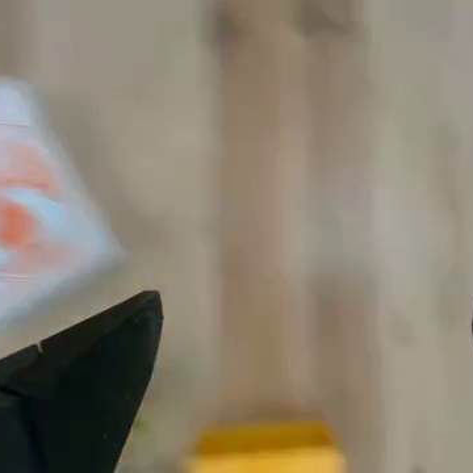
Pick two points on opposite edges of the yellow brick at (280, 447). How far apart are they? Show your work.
True span ≈ 6.3 cm
Opposite edges: (195, 447), (338, 447)
Span in pixels = 338 - 195 = 143 px
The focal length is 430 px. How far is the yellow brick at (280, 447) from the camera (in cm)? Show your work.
Depth = focal length * true span / span in pixels = 430 * 6.3 / 143 = 18.9 cm
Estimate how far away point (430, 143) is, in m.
0.23
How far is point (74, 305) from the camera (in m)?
0.20
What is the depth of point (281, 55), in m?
0.22
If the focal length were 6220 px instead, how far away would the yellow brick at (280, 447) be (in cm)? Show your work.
Depth = focal length * true span / span in pixels = 6220 * 6.3 / 143 = 274.0 cm
